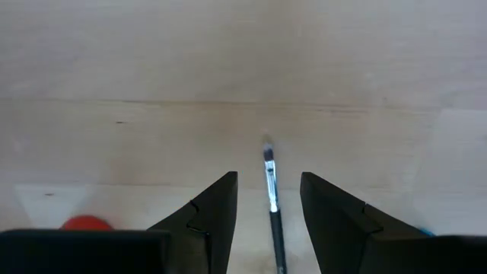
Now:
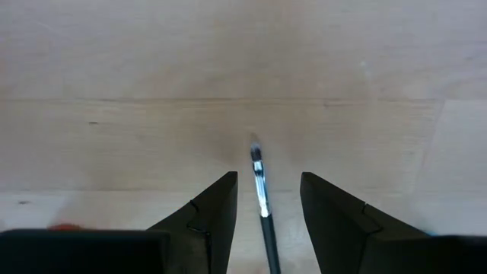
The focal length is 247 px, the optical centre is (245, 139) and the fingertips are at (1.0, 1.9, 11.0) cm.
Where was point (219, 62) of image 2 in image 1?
[235, 70]
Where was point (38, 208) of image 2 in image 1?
[62, 200]
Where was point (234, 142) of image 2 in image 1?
[247, 143]
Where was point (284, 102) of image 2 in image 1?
[295, 107]
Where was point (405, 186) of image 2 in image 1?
[404, 186]
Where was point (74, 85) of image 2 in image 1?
[101, 88]
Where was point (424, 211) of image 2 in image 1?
[421, 210]
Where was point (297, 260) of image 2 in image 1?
[302, 255]
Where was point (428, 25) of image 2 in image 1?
[429, 41]
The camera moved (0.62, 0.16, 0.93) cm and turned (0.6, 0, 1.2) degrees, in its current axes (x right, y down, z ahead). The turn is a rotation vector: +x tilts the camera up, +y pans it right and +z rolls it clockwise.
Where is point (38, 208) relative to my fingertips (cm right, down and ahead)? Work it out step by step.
In image 1: (62, 200)
Lens distortion: small
Without the rotation = (62, 200) rotated by (-0.6, 0, -1.2) degrees = (63, 207)
Shift in x = 63 − 38 = 25 px
Pixels from centre = 63 − 245 = -182 px
Depth = (focal length × move right − pixels from centre × move ahead) ÷ shift = (247 × 0.62 − (-182) × 0.93) ÷ 25 = (153.14 − (-169.26)) ÷ 25 = 322.4 ÷ 25 = 12.9 cm
Right of the camera ≈ -11.0 cm
Down from the camera ≈ 3.7 cm
Offset = (right, down, depth) − fingertips = (-11.0, 3.7, 12.9) − (1.0, 1.9, 11.0) = (-12.0, 1.8, 1.9) cm
Would closing now pinch that exact spot? no
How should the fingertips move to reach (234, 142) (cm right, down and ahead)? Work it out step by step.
In image 1: (247, 143)
Lens distortion: small
Without the rotation = (247, 143) rotated by (-0.6, 0, -1.2) degrees = (247, 146)
Shift in x = 247 − 234 = 13 px
Pixels from centre = 247 − 245 = 2 px
Depth = (focal length × move right − pixels from centre × move ahead) ÷ shift = (247 × 0.62 − 2 × 0.93) ÷ 13 = (153.14 − 1.86) ÷ 13 = 151.28 ÷ 13 = 11.6 cm
Right of the camera = (x − centre x) × depth ÷ focal length = (234 − 245) × 11.6 ÷ 247 = -0.5 cm
Down from the camera = (y − centre y) × depth ÷ focal length = (142 − 139) × 11.6 ÷ 247 = 0.1 cm
Offset = (right, down, depth) − fingertips = (-0.5, 0.1, 11.6) − (1.0, 1.9, 11.0) = (-1.5, -1.8, 0.6) cm
Would closing now pinch that exact spot? maybe
